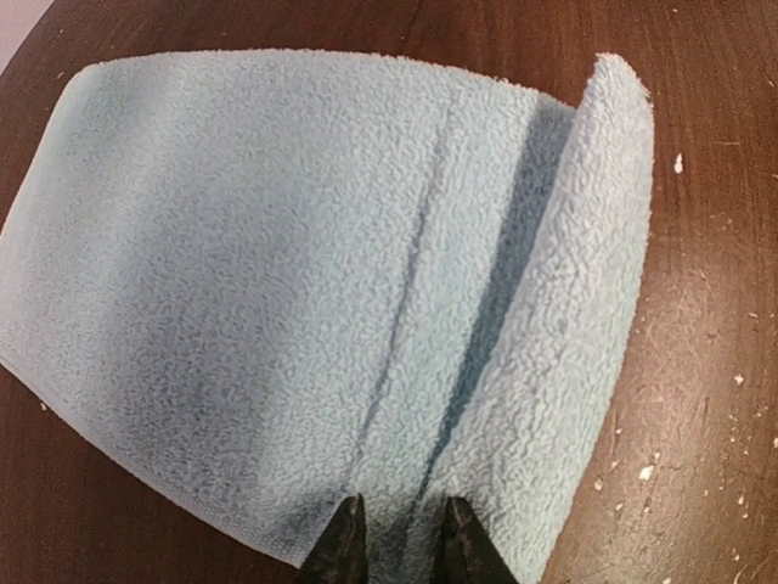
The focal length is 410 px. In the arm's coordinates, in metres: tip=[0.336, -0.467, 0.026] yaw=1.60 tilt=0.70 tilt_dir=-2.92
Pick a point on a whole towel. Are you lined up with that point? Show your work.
Whole towel: at (306, 279)
Going straight down, the gripper lands at: (403, 516)
Gap right in the image ≈ -0.026 m
Gap up in the image ≈ 0.062 m
Image right, in the arm's axes = (cos(yaw), sin(yaw)) = (cos(1.60), sin(1.60)) = (-0.029, 1.000)
Image up, in the arm's axes = (-sin(yaw), cos(yaw)) = (-1.000, -0.029)
Move = gap right × image right + gap up × image up = -0.026 × (-0.029, 1.000) + 0.062 × (-1.000, -0.029) = (-0.061, -0.028) m
New position = tip + move = (0.336, -0.467) + (-0.061, -0.028) = (0.275, -0.495) m
Distance to move = √((-0.061)² + (-0.028)²) = 0.067 m
Lined up (within 0.02 m)? 0.067 ≥ 0.02, so no
